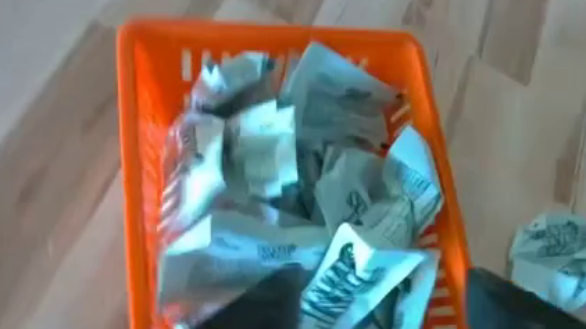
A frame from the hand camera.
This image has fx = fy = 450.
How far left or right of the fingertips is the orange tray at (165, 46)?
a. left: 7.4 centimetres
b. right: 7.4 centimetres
a
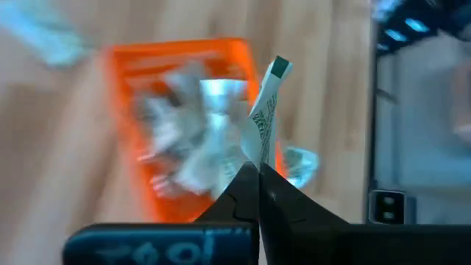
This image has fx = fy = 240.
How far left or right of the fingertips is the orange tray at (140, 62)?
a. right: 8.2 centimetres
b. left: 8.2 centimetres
b
